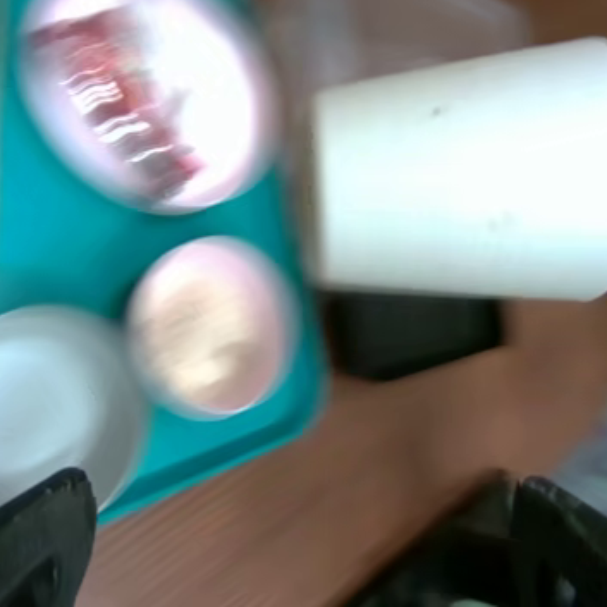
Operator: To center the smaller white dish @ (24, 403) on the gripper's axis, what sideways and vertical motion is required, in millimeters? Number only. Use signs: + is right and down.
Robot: (-163, 126)
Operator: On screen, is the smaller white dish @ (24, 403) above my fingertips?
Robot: yes
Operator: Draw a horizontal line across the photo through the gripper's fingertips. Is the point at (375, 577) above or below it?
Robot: below
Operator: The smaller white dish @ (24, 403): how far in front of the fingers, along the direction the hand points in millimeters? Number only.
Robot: 194
